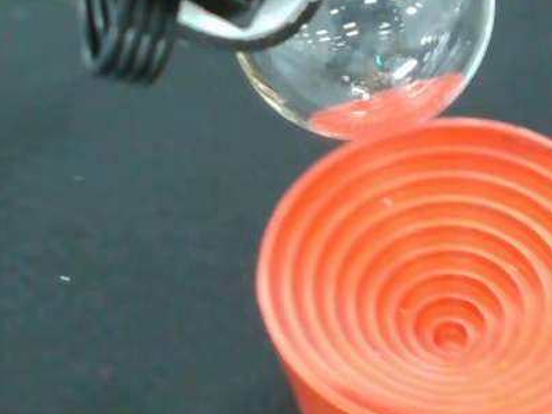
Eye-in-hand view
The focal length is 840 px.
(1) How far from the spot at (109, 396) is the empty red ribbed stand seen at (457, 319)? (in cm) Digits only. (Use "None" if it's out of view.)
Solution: 11.0
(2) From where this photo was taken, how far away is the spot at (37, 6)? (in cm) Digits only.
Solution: 39.9
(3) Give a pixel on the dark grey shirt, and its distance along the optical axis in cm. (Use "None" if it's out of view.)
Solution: None
